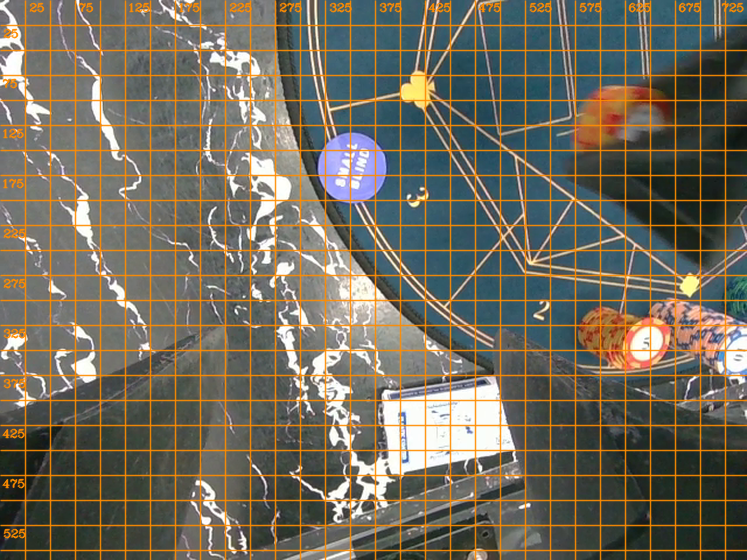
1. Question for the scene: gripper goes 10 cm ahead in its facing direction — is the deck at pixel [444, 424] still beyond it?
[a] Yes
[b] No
b
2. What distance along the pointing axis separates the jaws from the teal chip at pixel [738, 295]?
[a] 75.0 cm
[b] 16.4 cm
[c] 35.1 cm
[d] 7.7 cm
b
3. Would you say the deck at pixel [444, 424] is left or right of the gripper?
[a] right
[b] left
a
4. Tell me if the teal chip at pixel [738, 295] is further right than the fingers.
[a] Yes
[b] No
a
